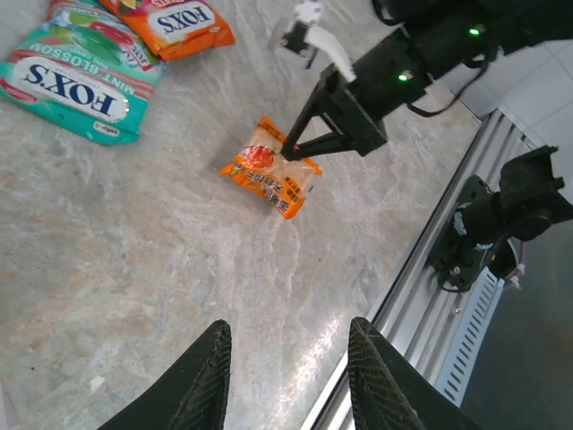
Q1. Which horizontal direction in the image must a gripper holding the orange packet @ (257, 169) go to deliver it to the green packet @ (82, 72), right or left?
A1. left

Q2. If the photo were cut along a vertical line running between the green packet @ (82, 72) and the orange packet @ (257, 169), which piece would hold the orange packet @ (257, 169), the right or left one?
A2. right

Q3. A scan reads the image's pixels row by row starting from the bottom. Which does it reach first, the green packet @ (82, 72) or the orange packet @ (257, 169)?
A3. the orange packet

